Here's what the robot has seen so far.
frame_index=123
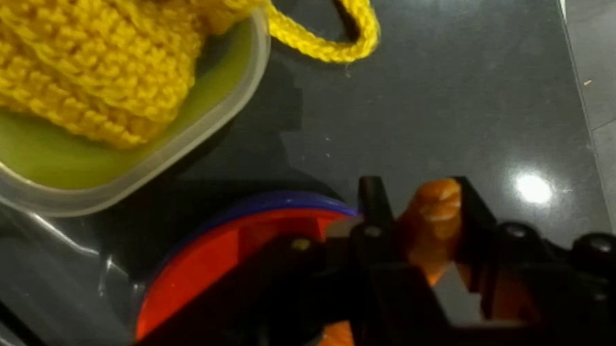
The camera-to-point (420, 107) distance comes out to 26 cm.
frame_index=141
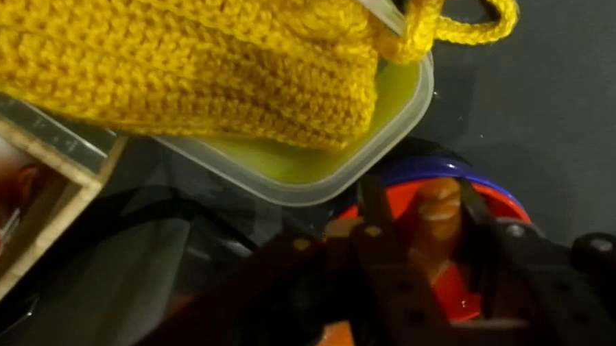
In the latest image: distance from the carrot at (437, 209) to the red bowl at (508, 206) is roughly 17 cm
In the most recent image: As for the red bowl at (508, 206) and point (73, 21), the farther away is the red bowl at (508, 206).
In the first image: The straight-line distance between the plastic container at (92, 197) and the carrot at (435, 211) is 12 cm.
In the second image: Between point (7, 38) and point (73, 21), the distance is 2 cm.
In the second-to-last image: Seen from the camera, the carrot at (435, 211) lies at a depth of 14 cm.
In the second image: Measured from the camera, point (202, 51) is 21 cm away.
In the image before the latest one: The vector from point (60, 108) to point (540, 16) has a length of 22 cm.
